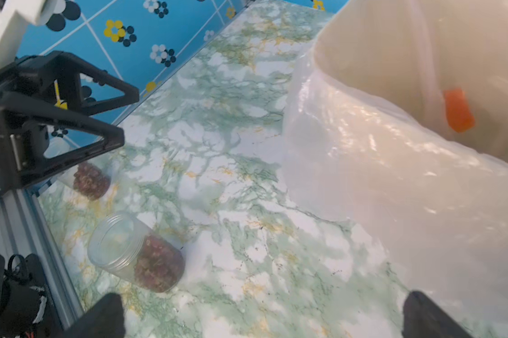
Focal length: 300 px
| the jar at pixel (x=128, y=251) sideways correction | left: 0.152 meters |
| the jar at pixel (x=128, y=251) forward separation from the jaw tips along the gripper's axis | 0.198 meters |
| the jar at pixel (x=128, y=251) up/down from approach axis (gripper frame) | down: 0.183 meters |
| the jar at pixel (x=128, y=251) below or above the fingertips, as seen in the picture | above |
